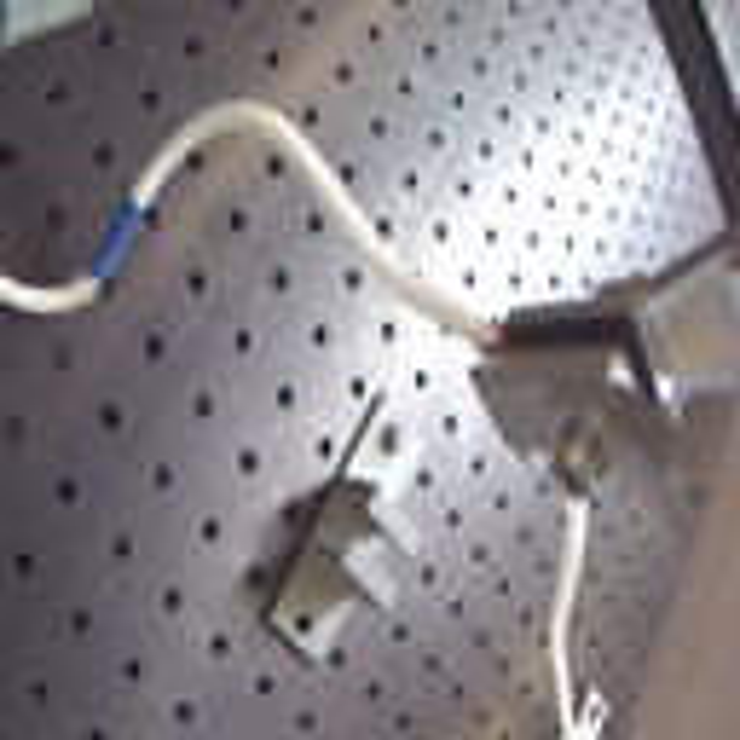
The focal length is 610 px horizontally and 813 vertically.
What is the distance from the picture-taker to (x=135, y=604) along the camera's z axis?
7.88 inches

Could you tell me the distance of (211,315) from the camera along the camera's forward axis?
0.717ft

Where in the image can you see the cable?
(320, 182)

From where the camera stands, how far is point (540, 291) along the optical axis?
331mm

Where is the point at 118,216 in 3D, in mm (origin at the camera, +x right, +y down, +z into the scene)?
(-84, -39, 185)

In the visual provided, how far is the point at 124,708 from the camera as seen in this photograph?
196 mm

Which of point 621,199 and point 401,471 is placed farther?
point 621,199

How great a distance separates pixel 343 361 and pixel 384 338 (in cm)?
2.9

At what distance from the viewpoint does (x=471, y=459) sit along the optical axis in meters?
0.297

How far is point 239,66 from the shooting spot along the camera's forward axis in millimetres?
224

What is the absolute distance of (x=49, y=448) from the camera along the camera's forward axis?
0.601 ft

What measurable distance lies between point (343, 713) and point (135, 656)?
97mm

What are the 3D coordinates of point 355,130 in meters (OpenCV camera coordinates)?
(-0.009, -0.080, 0.257)

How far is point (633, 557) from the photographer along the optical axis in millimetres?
393

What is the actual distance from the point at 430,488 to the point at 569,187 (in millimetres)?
170

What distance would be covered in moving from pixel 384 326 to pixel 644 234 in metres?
0.239

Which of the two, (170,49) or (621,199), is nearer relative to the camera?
(170,49)

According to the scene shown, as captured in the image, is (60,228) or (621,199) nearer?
(60,228)
